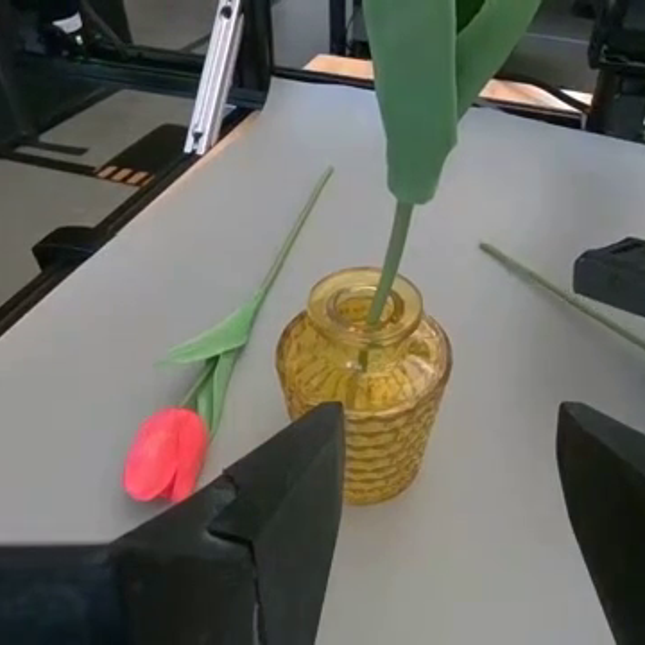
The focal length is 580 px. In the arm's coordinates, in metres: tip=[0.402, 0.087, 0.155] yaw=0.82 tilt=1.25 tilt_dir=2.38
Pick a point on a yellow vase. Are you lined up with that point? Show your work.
Yellow vase: pixel (362, 380)
Spot straight below the gripper: below the image
Error right in the image ≈ -0.023 m
Error up in the image ≈ 0.083 m
Image right, in the arm's axes = (cos(yaw), sin(yaw)) = (cos(0.82), sin(0.82)) = (0.682, 0.731)
Image up, in the arm's axes = (-sin(yaw), cos(yaw)) = (-0.731, 0.682)
Move = error right × image right + error up × image up = -0.023 × (0.682, 0.731) + 0.083 × (-0.731, 0.682) = (-0.076, 0.040) m
Goal = tip + move = (0.402, 0.087) + (-0.076, 0.040) = (0.326, 0.127) m
Length of the move = √((-0.076)² + 0.040²) = 0.086 m
Lined up (within 0.02 m)? 0.086 ≥ 0.02, so no
